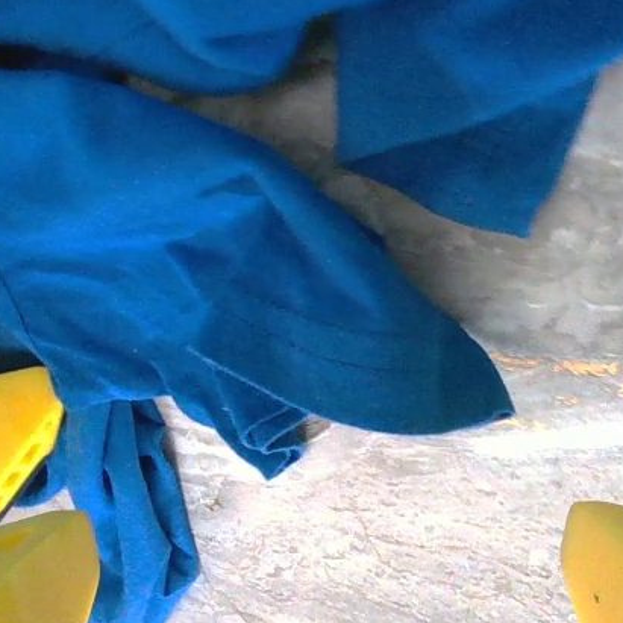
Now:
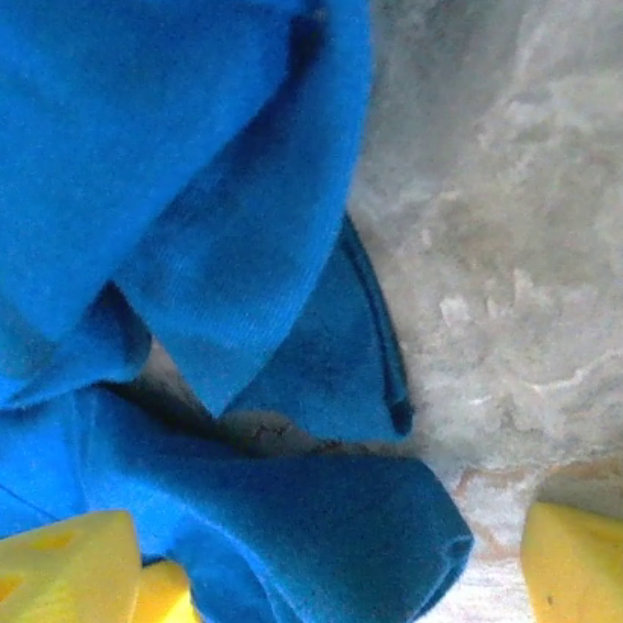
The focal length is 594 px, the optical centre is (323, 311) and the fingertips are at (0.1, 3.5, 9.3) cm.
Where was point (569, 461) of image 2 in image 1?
[580, 360]
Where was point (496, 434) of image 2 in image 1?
[534, 332]
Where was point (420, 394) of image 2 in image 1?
[487, 290]
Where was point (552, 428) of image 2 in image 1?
[583, 335]
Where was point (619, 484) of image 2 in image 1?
[607, 382]
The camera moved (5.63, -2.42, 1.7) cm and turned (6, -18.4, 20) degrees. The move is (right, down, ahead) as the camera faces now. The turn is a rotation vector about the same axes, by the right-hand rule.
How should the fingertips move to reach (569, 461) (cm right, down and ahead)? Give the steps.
Match in image 1: (580, 360)
Lens distortion: small
Without the rotation = (580, 360) rotated by (-6, 18.4, -20) degrees = (867, 289)
Parallax in x = 867 - 569 = 298 px
Pixels from centre = 867 - 323 = 544 px
Depth = (focal length × move right - pixels from centre × move ahead) / parallax = (594 × 5.63 - 544 × 1.7) / 298 = (3344.22 - 924.8) / 298 = 2419.42 / 298 = 8.1 cm
Right of the camera = (x - centre x) × depth / focal length = (569 - 323) × 8.1 / 594 = 3.4 cm
Down from the camera = (y - centre y) × depth / focal length = (461 - 311) × 8.1 / 594 = 2.0 cm
From the fingertips = (right, down, depth) - fingertips = (3.4, 2.0, 8.1) - (0.1, 3.5, 9.3) = (3.3, -1.5, -1.2) cm
Would the fingertips close on that exact spot? maybe
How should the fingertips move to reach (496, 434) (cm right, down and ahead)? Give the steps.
Match in image 1: (534, 332)
Lens distortion: small
Without the rotation = (534, 332) rotated by (-6, 18.4, -20) degrees = (788, 278)
Parallax in x = 788 - 496 = 292 px
Pixels from centre = 788 - 323 = 465 px
Depth = (focal length × move right - pixels from centre × move ahead) / parallax = (594 × 5.63 - 465 × 1.7) / 292 = (3344.22 - 790.5) / 292 = 2553.72 / 292 = 8.7 cm
Right of the camera = (x - centre x) × depth / focal length = (496 - 323) × 8.7 / 594 = 2.5 cm
Down from the camera = (y - centre y) × depth / focal length = (434 - 311) × 8.7 / 594 = 1.8 cm
From the fingertips = (right, down, depth) - fingertips = (2.5, 1.8, 8.7) - (0.1, 3.5, 9.3) = (2.4, -1.7, -0.6) cm
Would the fingertips close on that exact spot? maybe
